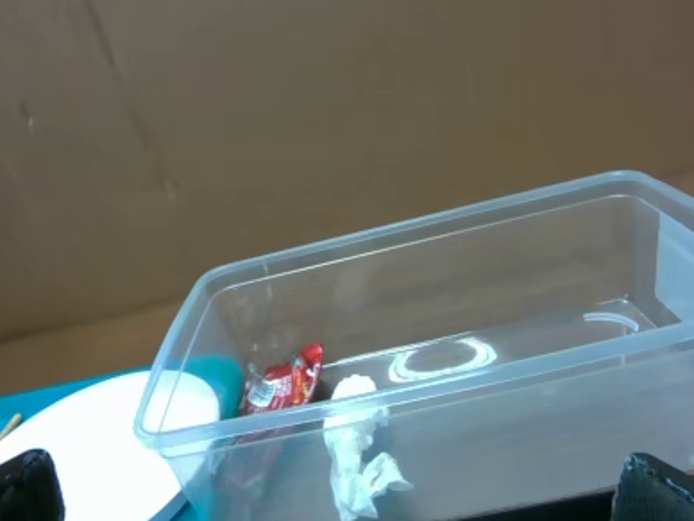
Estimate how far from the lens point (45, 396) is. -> About 49.0 cm.
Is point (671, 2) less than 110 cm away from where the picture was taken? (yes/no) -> Yes.
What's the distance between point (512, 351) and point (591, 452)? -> About 13.7 cm.
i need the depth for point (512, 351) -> About 41.8 cm.
